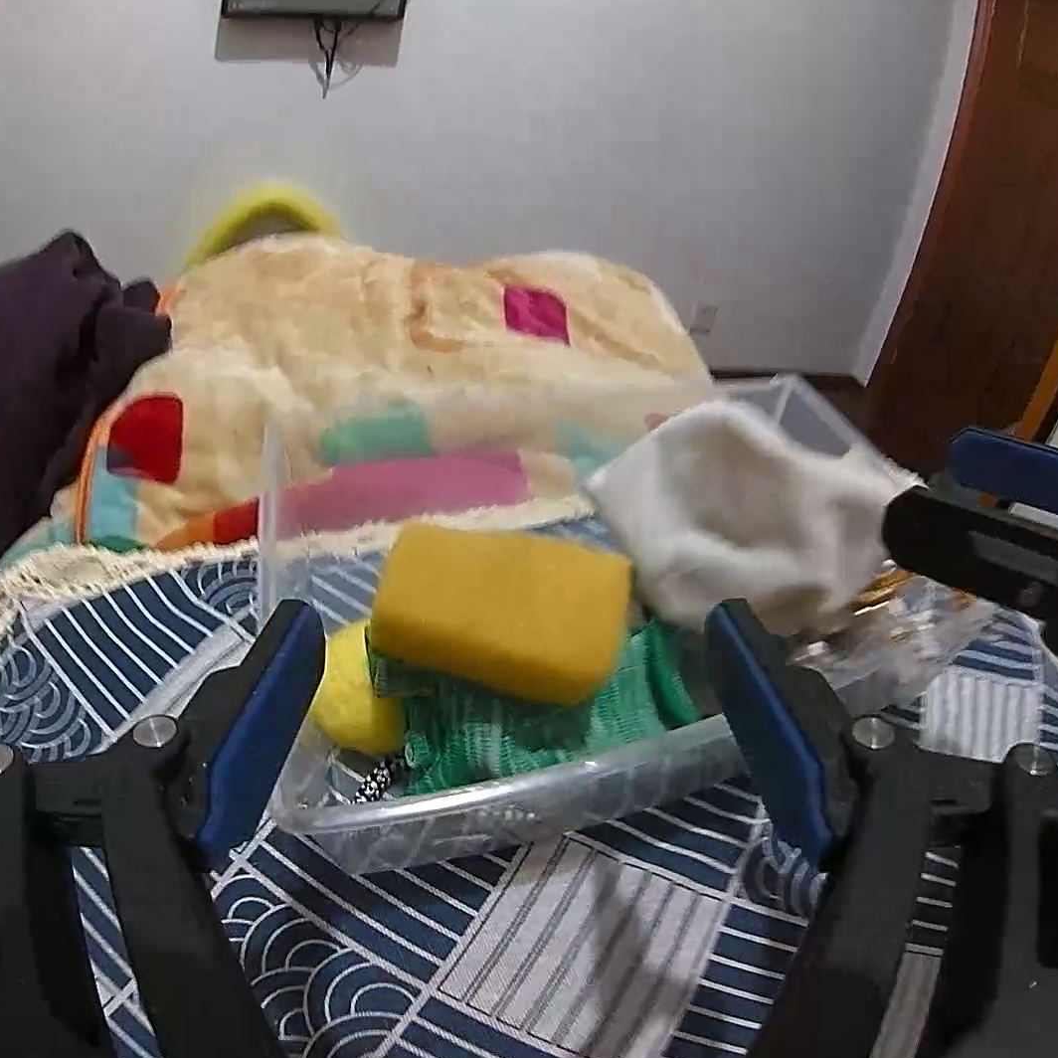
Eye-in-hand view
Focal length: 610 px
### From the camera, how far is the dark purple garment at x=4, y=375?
about 40.9 centimeters

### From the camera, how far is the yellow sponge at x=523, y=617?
about 14.5 centimeters

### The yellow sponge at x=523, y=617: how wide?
about 4.0 centimeters

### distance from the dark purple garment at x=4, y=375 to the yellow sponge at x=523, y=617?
about 55.0 centimeters

